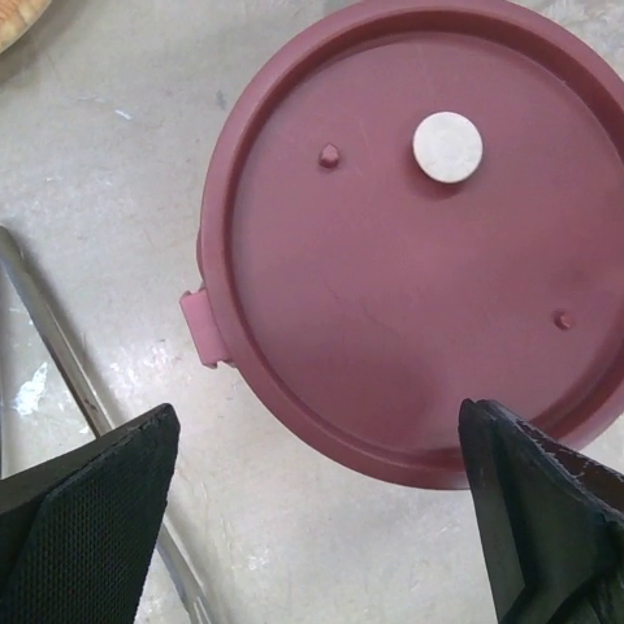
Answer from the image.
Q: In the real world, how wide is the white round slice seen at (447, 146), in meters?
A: 0.021 meters
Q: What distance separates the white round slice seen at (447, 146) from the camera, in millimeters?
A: 165 millimeters
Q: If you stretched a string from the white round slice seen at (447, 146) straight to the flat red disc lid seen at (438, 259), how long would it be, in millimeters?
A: 34 millimeters
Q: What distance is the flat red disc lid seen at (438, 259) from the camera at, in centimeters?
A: 17.2 centimeters
